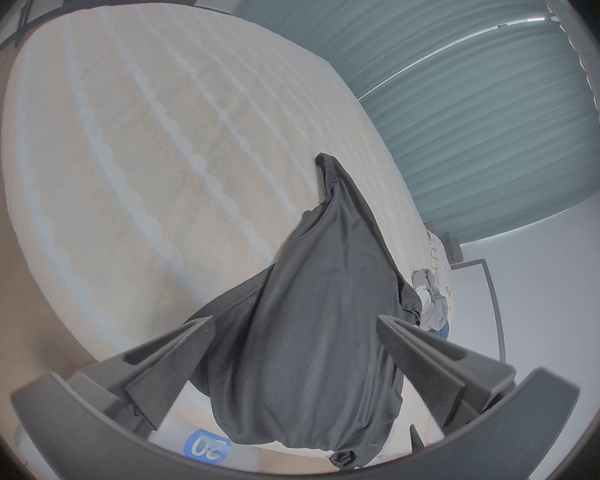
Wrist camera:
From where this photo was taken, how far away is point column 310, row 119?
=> 34.8 cm
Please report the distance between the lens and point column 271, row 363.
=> 15.7 cm
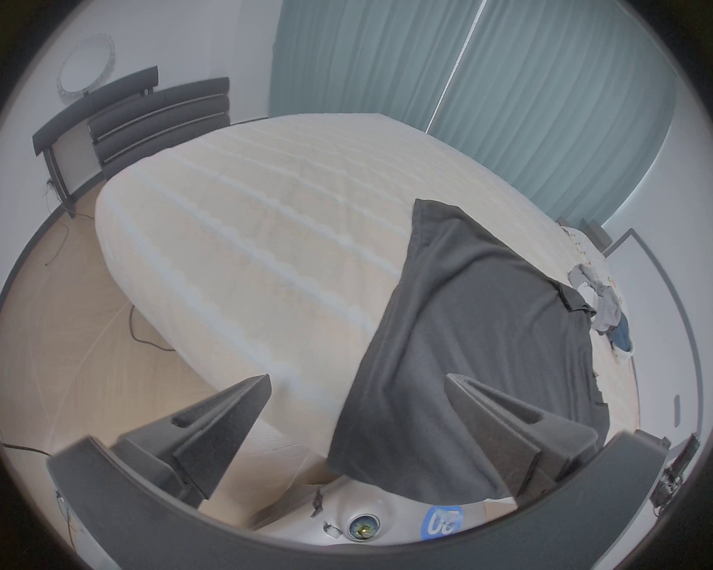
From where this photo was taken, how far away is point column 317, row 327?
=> 16.2 cm
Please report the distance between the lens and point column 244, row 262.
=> 17.5 cm
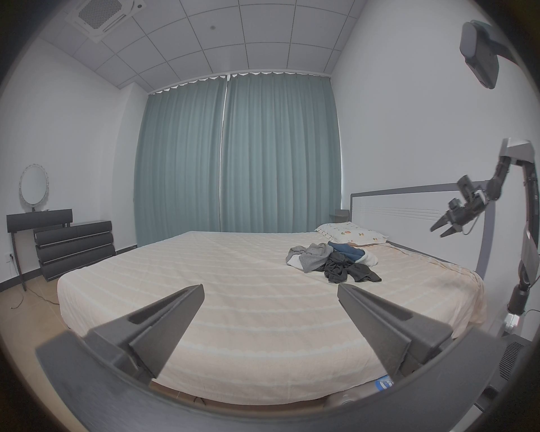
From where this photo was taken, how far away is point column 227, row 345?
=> 26.2 cm
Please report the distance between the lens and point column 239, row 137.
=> 186.7 cm
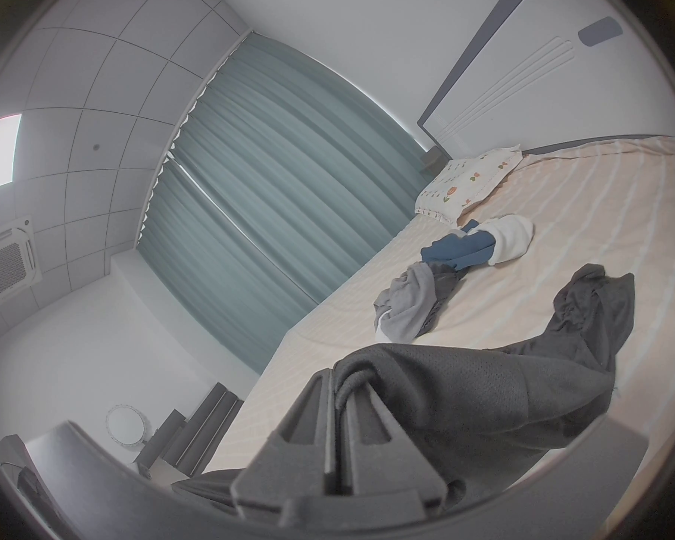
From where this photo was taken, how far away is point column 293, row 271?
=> 188.8 cm
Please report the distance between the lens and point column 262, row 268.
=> 192.2 cm
